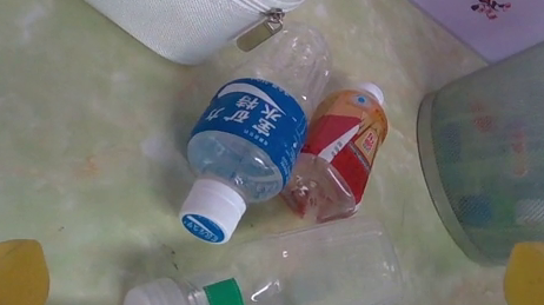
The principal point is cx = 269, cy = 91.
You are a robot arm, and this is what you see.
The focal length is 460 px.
Q1. Assuming the axes x forward, y left, z up, what is the location of the blue-labelled bottle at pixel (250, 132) in cm relative to the camera?
A1. (25.0, 1.1, -2.2)

